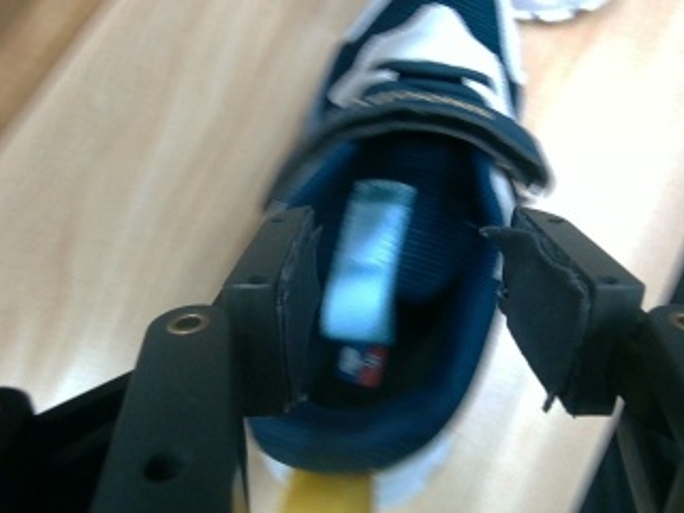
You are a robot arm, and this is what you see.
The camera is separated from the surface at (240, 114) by 9 in.
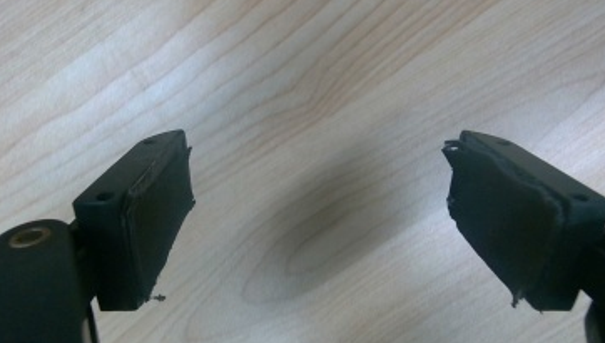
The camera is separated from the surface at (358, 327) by 6 in.
